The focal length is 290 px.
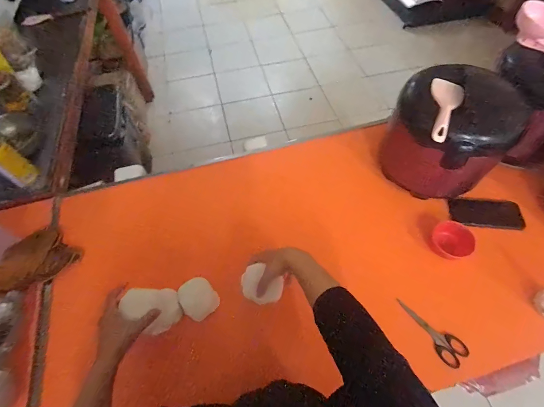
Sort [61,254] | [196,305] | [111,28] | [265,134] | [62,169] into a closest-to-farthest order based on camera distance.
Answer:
[196,305]
[61,254]
[62,169]
[111,28]
[265,134]

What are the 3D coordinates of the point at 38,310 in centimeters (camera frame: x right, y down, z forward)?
(-50.0, 23.0, 62.8)

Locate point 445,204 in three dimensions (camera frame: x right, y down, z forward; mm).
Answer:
(447, 3, 756)

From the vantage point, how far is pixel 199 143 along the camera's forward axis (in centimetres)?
237.5

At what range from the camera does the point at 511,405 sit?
1.48 m

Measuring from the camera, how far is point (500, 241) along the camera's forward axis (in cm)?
64.4

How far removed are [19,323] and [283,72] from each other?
2395 millimetres

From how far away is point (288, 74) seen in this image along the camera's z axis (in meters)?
2.49

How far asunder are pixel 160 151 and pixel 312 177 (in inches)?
68.94

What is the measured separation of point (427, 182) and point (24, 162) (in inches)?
43.17

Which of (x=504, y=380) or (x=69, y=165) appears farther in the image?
(x=69, y=165)

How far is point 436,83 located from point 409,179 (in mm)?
248

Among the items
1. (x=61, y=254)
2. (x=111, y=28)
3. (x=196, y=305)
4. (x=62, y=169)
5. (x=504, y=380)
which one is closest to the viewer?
(x=196, y=305)

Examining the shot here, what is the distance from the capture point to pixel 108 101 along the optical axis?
1.35 m

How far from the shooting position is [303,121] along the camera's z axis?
92.48 inches

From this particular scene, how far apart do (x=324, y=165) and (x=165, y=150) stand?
5.888 feet

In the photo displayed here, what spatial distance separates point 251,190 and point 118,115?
91.1 centimetres

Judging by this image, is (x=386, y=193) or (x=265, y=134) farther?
(x=265, y=134)

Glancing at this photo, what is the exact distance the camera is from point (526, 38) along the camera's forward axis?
26.73 inches

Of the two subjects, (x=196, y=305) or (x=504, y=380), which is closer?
(x=196, y=305)

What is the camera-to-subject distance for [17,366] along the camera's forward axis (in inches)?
23.05

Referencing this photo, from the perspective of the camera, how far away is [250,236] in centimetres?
97.9

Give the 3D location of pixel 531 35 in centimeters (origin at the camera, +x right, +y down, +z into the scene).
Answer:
(58.8, -38.2, 66.4)
